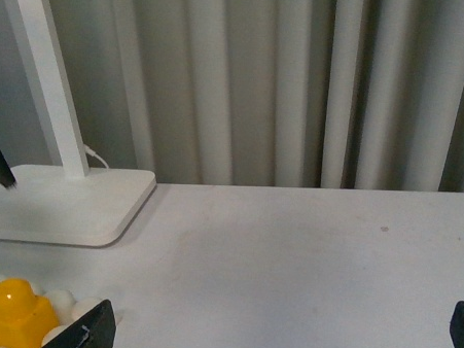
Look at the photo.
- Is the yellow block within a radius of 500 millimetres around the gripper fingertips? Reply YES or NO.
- YES.
